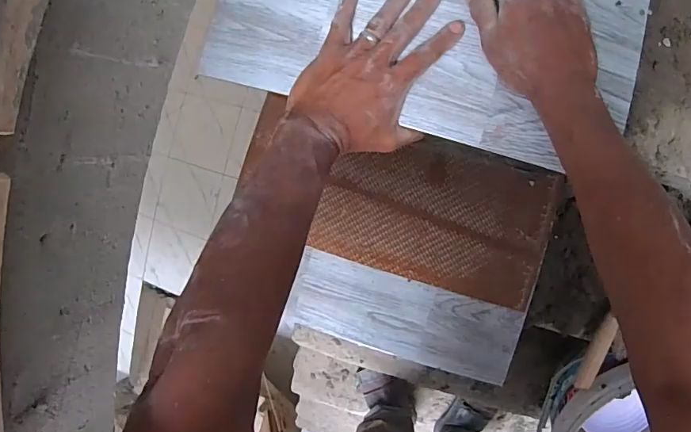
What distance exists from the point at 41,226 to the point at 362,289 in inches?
15.37

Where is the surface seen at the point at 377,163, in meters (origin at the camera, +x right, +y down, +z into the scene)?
(0.040, -0.066, 0.611)

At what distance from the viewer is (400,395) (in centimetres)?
112.7

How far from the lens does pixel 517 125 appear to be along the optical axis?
39.3cm

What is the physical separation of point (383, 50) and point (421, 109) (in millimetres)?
60

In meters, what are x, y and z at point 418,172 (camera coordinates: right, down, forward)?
(0.091, -0.054, 0.601)

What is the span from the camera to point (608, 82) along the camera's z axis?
1.203 ft

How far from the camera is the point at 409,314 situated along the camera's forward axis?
0.591 meters

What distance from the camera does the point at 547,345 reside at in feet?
2.908

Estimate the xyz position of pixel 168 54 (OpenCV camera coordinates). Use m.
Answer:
(-0.161, -0.141, 0.401)

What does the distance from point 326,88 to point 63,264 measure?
0.262 metres

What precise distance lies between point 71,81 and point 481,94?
1.074 feet

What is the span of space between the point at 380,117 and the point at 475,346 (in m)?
0.329

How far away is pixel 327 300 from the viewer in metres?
0.608

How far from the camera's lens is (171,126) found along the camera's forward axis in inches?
131.35

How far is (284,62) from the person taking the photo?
430mm

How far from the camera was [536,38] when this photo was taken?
0.336 m
